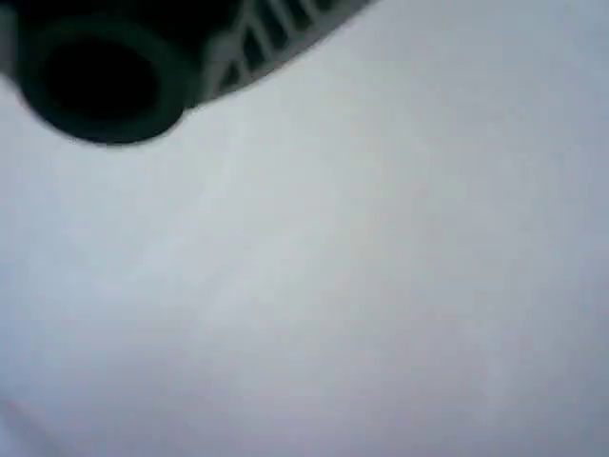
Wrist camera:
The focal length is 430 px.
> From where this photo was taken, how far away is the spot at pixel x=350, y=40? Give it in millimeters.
I'd estimate 177 mm.
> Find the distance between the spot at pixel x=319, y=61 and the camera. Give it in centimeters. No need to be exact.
The spot at pixel x=319, y=61 sits about 18 cm away.
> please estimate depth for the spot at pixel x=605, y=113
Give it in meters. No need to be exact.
The camera is 0.18 m from the spot at pixel x=605, y=113.
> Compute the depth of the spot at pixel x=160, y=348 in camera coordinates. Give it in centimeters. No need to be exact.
Maybe 24 cm.
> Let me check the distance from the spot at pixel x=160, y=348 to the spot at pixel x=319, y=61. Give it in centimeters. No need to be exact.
Estimated: 18 cm.
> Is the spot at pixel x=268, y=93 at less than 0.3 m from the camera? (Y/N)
Y
